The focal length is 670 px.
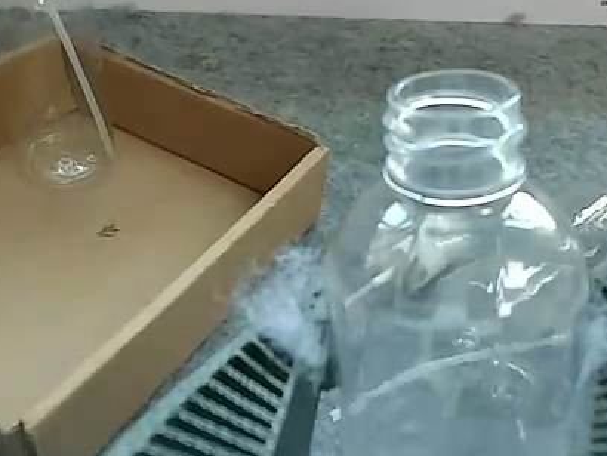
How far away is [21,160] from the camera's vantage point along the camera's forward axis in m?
0.308

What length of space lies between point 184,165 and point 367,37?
17.4cm

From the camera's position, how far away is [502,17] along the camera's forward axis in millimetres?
463

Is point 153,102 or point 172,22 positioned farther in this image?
point 172,22

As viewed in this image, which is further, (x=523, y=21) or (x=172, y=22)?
(x=523, y=21)

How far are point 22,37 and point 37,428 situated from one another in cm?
15.1

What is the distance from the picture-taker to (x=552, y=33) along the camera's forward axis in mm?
455

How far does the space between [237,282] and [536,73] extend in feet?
0.871

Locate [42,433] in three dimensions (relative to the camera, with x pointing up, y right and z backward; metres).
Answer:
(-0.054, -0.068, -0.185)

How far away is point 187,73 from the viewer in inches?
15.24

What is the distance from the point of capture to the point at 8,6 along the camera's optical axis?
0.254 metres

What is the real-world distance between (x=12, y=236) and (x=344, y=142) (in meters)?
0.160

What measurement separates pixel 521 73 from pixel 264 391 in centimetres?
36.1

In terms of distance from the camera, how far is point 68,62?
0.275 meters

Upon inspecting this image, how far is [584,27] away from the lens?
1.533ft

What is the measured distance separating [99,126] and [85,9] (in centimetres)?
5.0

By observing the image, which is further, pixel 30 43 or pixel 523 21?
pixel 523 21

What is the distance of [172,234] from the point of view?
0.291m

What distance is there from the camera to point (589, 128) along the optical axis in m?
0.374

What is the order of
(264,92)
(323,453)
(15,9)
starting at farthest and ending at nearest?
1. (264,92)
2. (15,9)
3. (323,453)

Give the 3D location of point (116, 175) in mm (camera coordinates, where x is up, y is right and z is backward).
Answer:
(24, -85, -317)

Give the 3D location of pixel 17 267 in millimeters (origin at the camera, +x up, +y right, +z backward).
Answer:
(-15, -111, -274)

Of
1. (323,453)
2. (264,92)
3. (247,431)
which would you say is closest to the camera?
(247,431)
